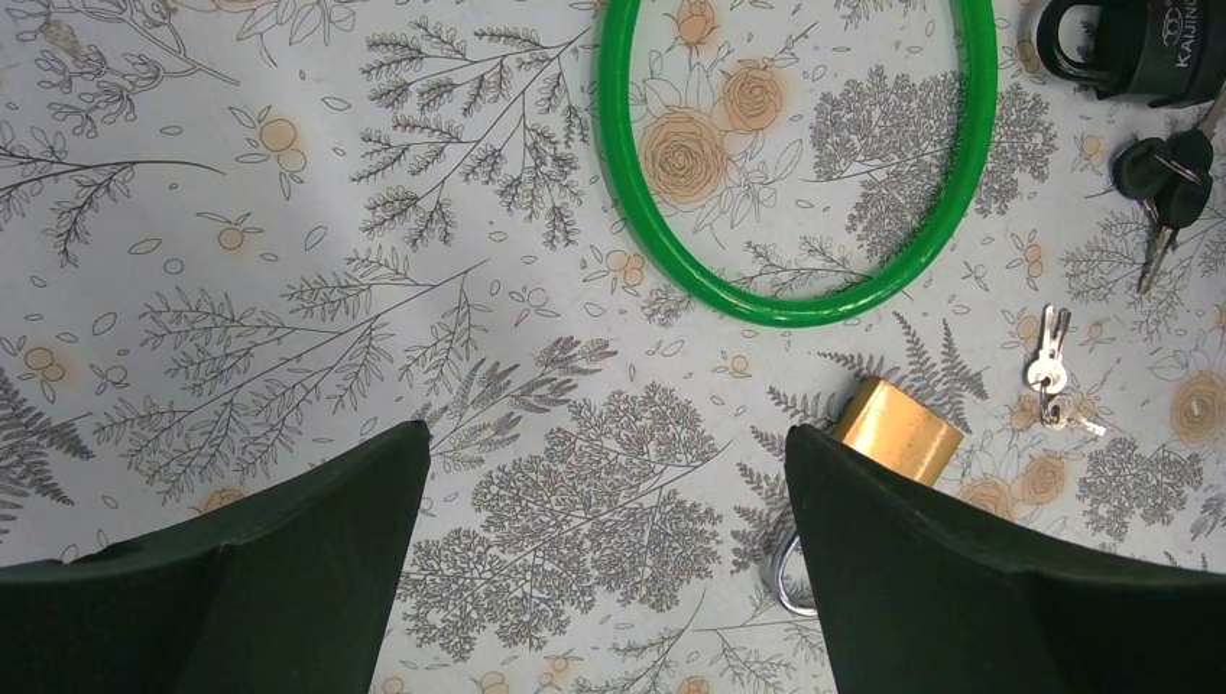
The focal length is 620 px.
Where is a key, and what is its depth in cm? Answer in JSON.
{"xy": [1044, 372], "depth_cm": 31.4}
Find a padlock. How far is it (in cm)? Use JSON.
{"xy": [1160, 36], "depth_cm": 27.7}
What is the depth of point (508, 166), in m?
0.248
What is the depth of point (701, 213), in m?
0.267
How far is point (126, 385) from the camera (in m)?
0.228
